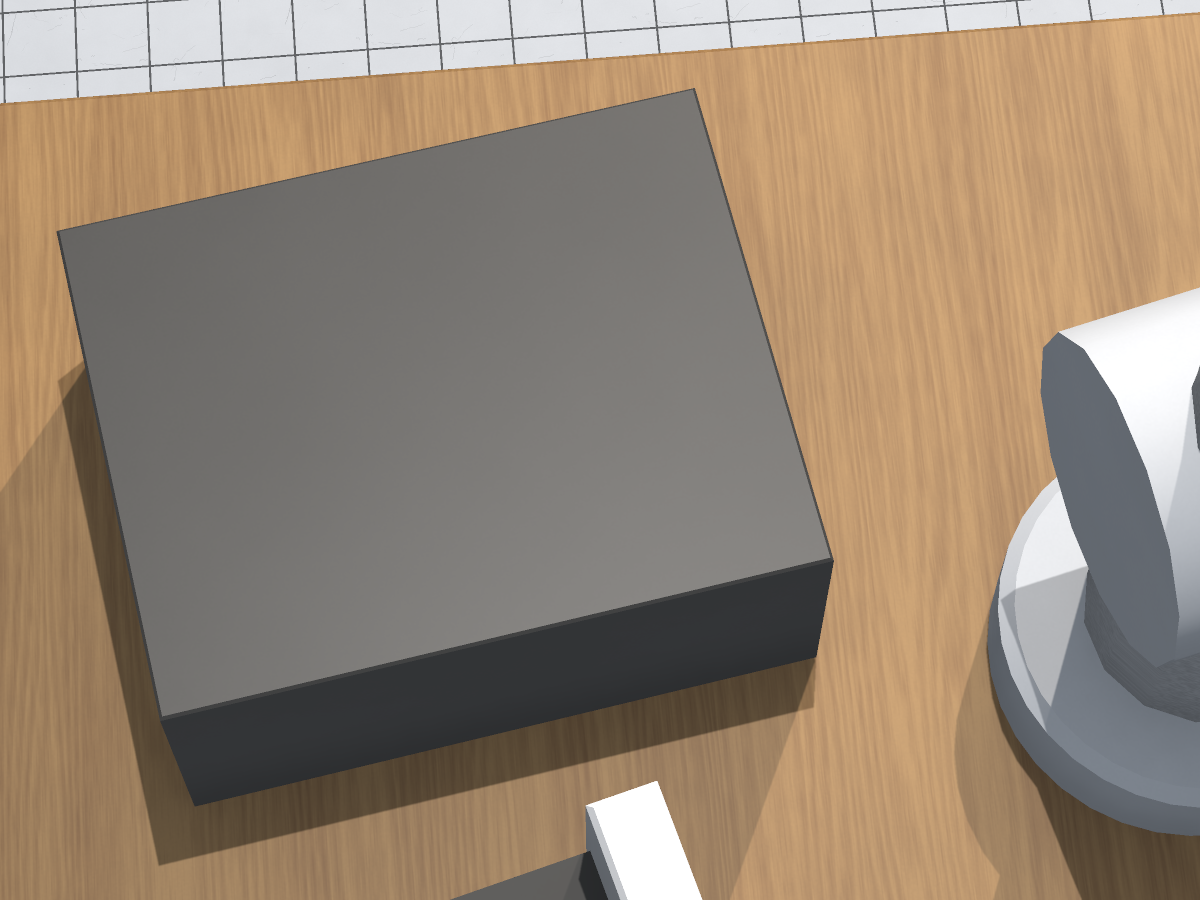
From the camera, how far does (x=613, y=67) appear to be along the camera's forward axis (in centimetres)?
101.1

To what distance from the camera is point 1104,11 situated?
2.072 meters

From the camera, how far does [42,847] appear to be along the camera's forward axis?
3.025 ft

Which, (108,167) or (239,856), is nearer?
(239,856)

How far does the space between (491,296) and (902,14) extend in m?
1.216

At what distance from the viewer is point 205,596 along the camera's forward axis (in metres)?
0.865

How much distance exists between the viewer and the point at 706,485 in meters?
0.876

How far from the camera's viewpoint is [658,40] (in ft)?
6.775

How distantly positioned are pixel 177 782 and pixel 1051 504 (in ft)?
0.818

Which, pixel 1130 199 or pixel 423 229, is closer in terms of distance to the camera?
pixel 423 229

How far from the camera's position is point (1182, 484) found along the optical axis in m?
0.756

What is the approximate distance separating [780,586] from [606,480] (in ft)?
0.172

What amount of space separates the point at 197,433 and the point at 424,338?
0.064m

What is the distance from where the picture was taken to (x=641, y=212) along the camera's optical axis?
905 millimetres

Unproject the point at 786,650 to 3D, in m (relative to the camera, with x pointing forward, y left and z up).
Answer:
(0.929, -0.051, -0.055)

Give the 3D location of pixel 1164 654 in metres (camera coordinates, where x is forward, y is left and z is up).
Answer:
(0.788, -0.131, -0.047)

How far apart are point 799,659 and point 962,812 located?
61 millimetres

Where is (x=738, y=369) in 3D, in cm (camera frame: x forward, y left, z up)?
(88.8, -3.6, 2.1)

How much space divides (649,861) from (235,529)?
0.358 metres

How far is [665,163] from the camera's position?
91.0 centimetres
